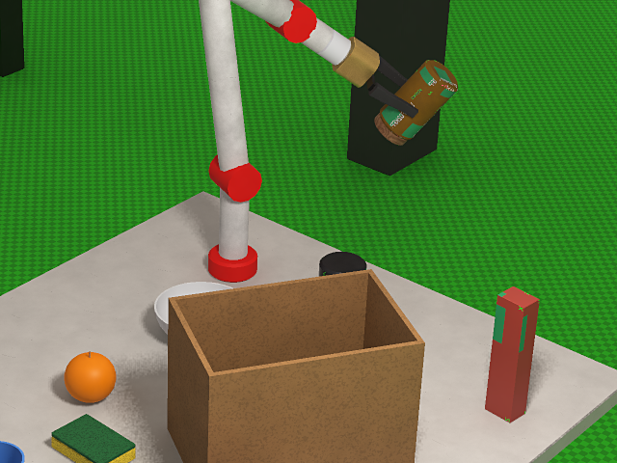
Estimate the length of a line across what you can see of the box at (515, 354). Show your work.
Physical span ≈ 5.8 cm
Edge pixels: (491, 351), (531, 357)
Span in pixels = √((531 - 491)² + (357 - 351)²) = 40 px
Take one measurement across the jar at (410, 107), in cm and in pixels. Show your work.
Physical span ≈ 15.4 cm
Edge pixels: (384, 136), (447, 69)
Span in pixels = √((447 - 384)² + (136 - 69)²) = 92 px
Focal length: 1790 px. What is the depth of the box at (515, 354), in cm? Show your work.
Depth = focal length · physical span / span in pixels = 1790 · 5.8 / 40 = 259.6 cm
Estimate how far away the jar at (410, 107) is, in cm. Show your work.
Depth = focal length · physical span / span in pixels = 1790 · 15.4 / 92 = 299.6 cm
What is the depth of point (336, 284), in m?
2.53
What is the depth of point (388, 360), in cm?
238.1
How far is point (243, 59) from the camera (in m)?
5.97
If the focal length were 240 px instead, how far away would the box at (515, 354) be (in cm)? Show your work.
Depth = focal length · physical span / span in pixels = 240 · 5.8 / 40 = 34.8 cm
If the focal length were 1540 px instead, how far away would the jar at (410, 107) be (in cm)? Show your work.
Depth = focal length · physical span / span in pixels = 1540 · 15.4 / 92 = 257.8 cm
